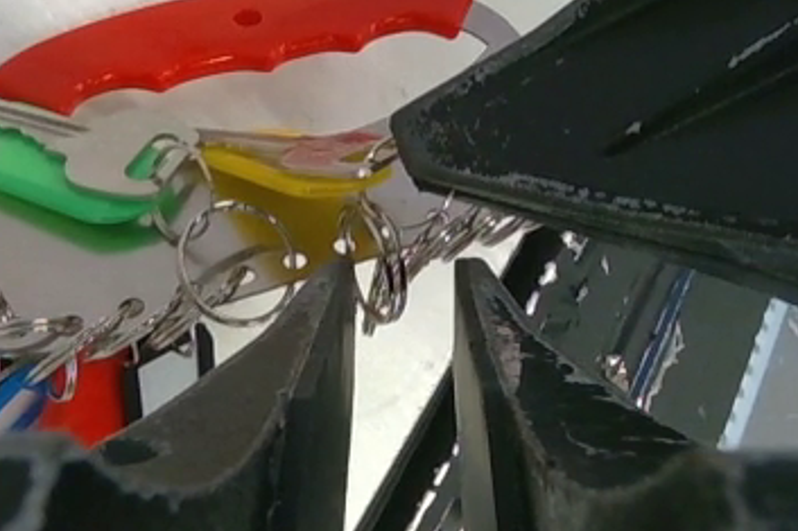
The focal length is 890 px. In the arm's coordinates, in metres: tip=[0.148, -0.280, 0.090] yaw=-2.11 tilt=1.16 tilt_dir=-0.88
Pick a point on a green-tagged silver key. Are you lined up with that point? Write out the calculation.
Green-tagged silver key: pixel (19, 172)
Spot straight below the gripper: (383, 273)
Gap right in the picture ≈ -0.049 m
Gap up in the picture ≈ 0.018 m
Picture right, in the arm's axes = (cos(yaw), sin(yaw)) = (cos(-2.11), sin(-2.11)) = (-0.513, -0.858)
Picture up, in the arm's axes = (-sin(yaw), cos(yaw)) = (0.858, -0.513)
Move = gap right × picture right + gap up × picture up = -0.049 × (-0.513, -0.858) + 0.018 × (0.858, -0.513) = (0.041, 0.033) m
Target = tip + move = (0.148, -0.280) + (0.041, 0.033) = (0.189, -0.247) m
Length of the move = √(0.041² + 0.033²) = 0.053 m
Lined up (within 0.02 m)? 0.053 ≥ 0.02, so no
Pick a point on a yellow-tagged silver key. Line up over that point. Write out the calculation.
Yellow-tagged silver key: pixel (283, 186)
Spot straight below the gripper: (383, 273)
Gap right in the picture ≈ -0.015 m
Gap up in the picture ≈ 0.014 m
Picture right, in the arm's axes = (cos(yaw), sin(yaw)) = (cos(-2.11), sin(-2.11)) = (-0.513, -0.858)
Picture up, in the arm's axes = (-sin(yaw), cos(yaw)) = (0.858, -0.513)
Move = gap right × picture right + gap up × picture up = -0.015 × (-0.513, -0.858) + 0.014 × (0.858, -0.513) = (0.020, 0.006) m
Target = tip + move = (0.148, -0.280) + (0.020, 0.006) = (0.168, -0.274) m
Length of the move = √(0.020² + 0.006²) = 0.021 m
Lined up before moving (within 0.02 m)? 0.021 ≥ 0.02, so no
